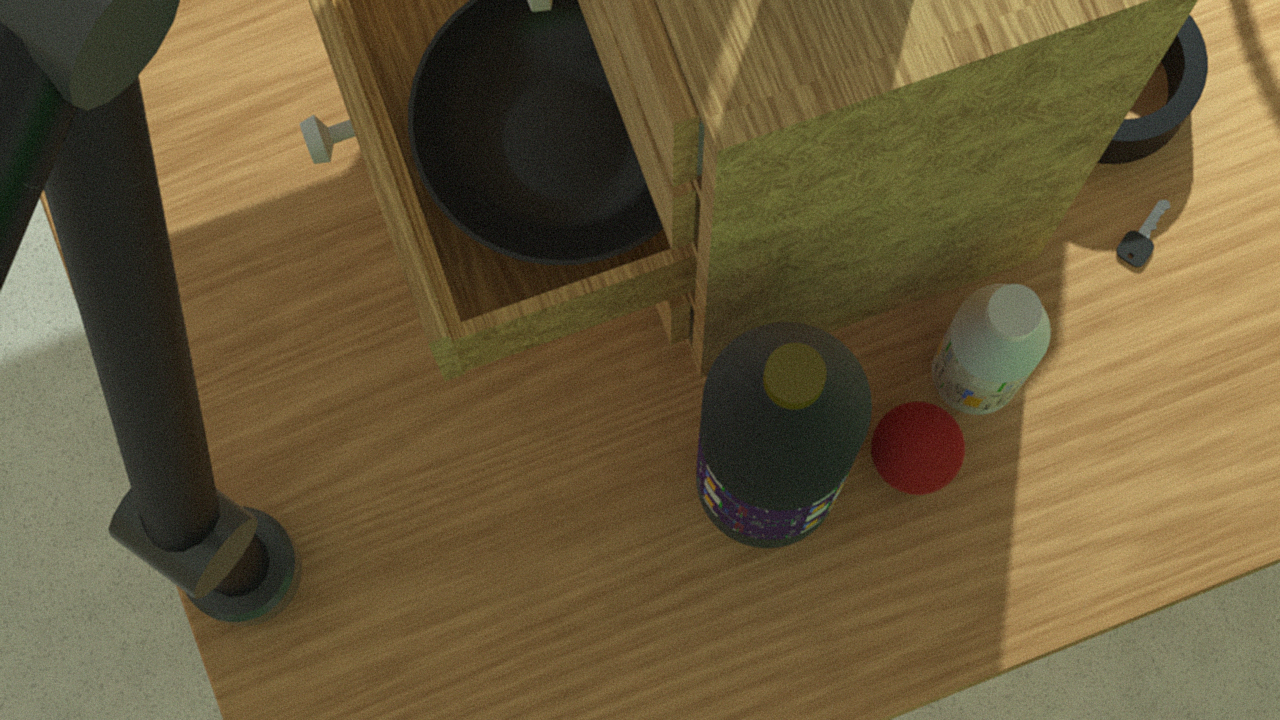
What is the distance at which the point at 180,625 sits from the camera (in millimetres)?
2068

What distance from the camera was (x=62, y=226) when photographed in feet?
2.738

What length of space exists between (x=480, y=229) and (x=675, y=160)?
0.259m

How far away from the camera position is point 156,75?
57.75 inches

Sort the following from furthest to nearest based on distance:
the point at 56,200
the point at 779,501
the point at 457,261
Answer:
the point at 457,261, the point at 779,501, the point at 56,200

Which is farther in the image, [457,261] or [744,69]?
[457,261]

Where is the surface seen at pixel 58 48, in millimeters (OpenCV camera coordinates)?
(-175, -94, 685)

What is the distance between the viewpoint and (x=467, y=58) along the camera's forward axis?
1305 mm

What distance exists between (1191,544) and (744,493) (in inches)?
13.16

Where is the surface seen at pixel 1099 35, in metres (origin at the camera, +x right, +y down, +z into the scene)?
(0.202, -0.143, 1.001)

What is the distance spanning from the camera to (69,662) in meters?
2.062

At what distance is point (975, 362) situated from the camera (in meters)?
1.302

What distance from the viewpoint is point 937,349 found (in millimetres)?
1406

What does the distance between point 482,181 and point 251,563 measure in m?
0.256

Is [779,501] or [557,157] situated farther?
[557,157]

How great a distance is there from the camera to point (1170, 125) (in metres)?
1.403

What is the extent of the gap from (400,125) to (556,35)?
0.104 metres
